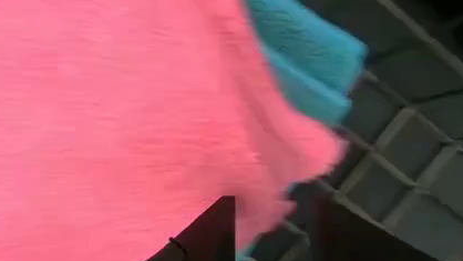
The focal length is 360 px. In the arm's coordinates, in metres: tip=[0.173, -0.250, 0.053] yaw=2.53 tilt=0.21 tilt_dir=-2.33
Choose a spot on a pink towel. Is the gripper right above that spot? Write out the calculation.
Pink towel: at (47, 91)
Spot straight below the gripper: (268, 202)
Gap right in the image ≈ -0.072 m
Gap up in the image ≈ 0.035 m
Image right, in the arm's axes = (cos(yaw), sin(yaw)) = (cos(2.53), sin(2.53)) = (-0.819, 0.574)
Image up, in the arm's axes = (-sin(yaw), cos(yaw)) = (-0.574, -0.819)
Move = gap right × image right + gap up × image up = -0.072 × (-0.819, 0.574) + 0.035 × (-0.574, -0.819) = (0.039, -0.070) m
Target = tip + move = (0.173, -0.250) + (0.039, -0.070) = (0.212, -0.320) m
Length of the move = √(0.039² + (-0.070)²) = 0.080 m
Lined up (within 0.02 m)? 0.080 ≥ 0.02, so no
